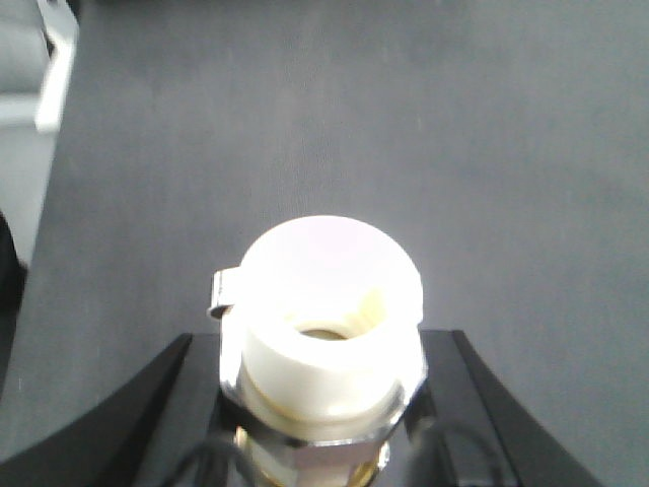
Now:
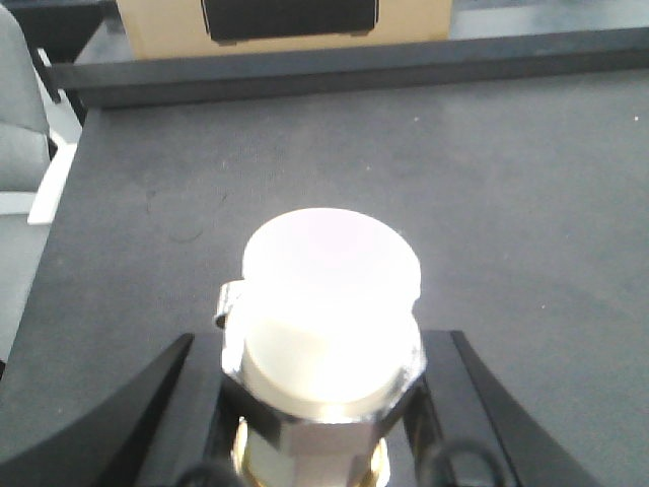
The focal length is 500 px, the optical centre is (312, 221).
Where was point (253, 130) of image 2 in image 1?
[259, 15]
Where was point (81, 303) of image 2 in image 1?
[97, 203]
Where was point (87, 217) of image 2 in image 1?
[93, 116]
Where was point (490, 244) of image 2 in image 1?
[515, 131]
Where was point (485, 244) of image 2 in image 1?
[509, 131]
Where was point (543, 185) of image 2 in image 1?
[575, 65]
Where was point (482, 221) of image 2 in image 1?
[507, 107]
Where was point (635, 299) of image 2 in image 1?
out of view
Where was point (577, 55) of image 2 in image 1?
out of view
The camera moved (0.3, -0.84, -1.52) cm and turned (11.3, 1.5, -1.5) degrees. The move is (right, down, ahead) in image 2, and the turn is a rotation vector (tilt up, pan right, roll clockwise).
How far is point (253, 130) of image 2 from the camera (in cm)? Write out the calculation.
Same point in image 1: (259, 15)
Lens distortion: small
Corrected for the turn = (259, 15) rotated by (-11.3, -1.5, 1.5) degrees = (253, 121)
Shift in y = 121 − 130 = -9 px, too small to triangulate
Estimated depth ≈ 73.8 cm
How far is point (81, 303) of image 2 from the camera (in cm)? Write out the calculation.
Same point in image 1: (97, 203)
Lens distortion: small
Corrected for the turn = (97, 203) rotated by (-11.3, -1.5, 1.5) degrees = (78, 297)
Shift in y = 297 − 303 = -6 px, too small to triangulate
Estimated depth ≈ 55.7 cm
